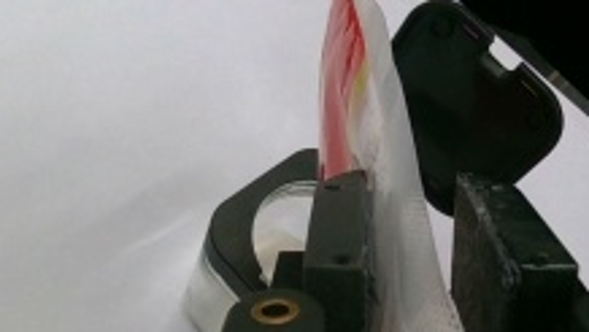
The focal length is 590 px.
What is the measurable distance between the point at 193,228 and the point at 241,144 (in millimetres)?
62

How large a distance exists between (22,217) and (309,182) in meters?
0.143

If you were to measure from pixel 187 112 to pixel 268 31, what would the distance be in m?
0.090

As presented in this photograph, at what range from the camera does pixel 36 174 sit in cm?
30.5

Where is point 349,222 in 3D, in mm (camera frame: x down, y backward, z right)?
(9, -89, 9)

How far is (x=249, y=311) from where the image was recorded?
0.242 ft

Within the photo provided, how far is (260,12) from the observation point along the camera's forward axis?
408 mm

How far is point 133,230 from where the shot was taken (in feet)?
0.991

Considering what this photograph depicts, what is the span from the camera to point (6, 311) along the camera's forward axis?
266mm

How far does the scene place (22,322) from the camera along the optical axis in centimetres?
26.5

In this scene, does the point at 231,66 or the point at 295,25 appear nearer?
the point at 231,66

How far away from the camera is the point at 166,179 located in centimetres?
32.2

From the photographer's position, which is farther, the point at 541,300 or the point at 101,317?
the point at 101,317

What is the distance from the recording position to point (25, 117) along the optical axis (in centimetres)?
32.0

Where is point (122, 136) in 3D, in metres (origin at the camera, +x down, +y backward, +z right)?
(-0.015, -0.329, -0.091)

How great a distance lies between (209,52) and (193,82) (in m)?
0.027

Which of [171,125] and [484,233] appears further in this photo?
[171,125]

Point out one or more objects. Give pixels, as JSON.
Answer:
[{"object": "red-and-white sachet", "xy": [360, 120]}]
